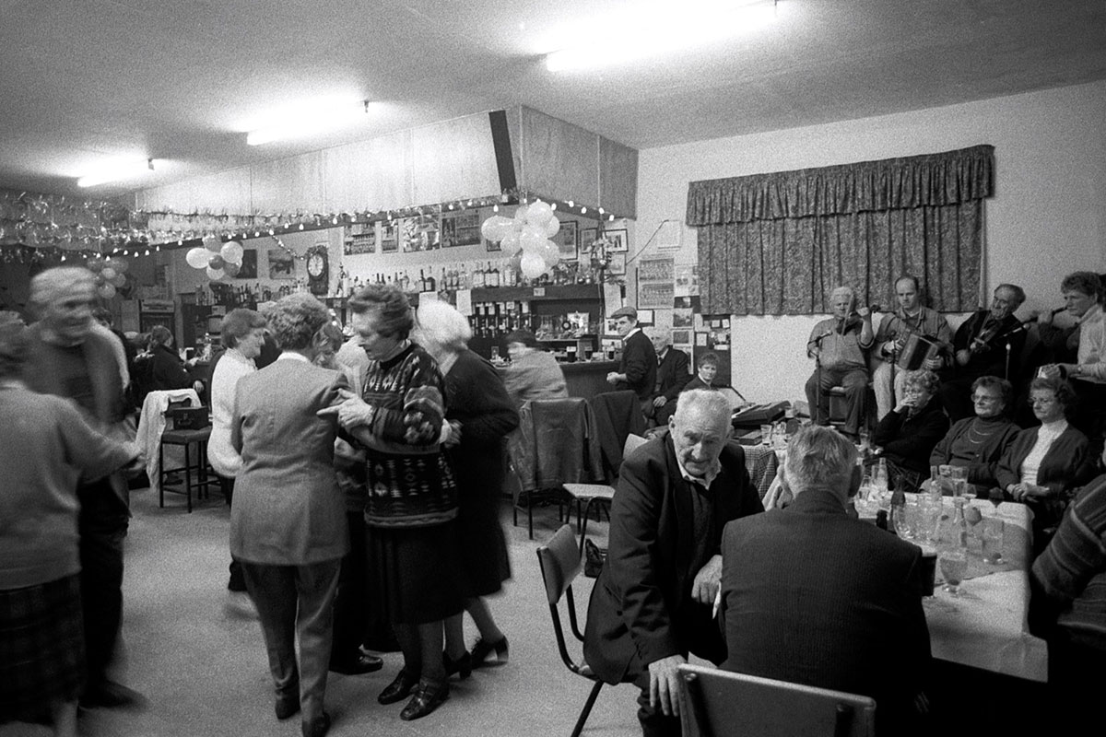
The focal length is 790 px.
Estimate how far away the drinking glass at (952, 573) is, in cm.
235.9
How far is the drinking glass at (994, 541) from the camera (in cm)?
270.9
